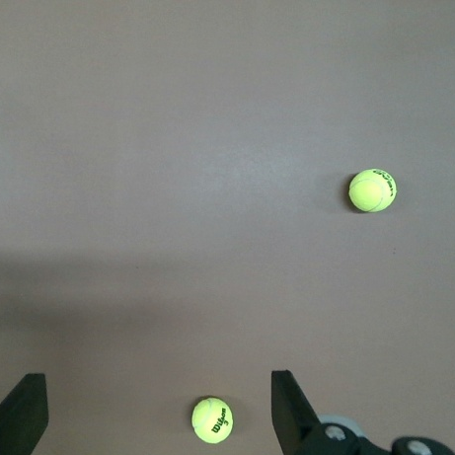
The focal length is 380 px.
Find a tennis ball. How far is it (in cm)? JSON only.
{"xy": [212, 418], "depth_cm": 60.9}
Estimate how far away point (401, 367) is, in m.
0.650
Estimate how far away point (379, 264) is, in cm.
63.5
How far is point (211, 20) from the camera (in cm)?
60.8
